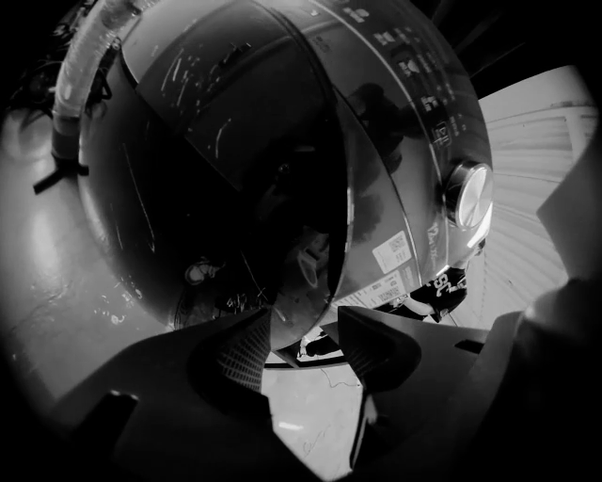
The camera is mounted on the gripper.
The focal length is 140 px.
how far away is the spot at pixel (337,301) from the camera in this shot 0.153 m.
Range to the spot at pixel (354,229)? 0.107 m.
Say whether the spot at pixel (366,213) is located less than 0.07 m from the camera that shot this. No.
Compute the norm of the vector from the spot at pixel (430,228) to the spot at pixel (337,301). 0.122 m.
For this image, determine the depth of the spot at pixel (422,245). 0.112 m.
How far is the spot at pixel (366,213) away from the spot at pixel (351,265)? 0.051 m.
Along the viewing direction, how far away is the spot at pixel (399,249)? 0.115 m.
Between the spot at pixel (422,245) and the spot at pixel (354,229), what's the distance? 0.076 m.
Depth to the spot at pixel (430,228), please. 0.103 m.
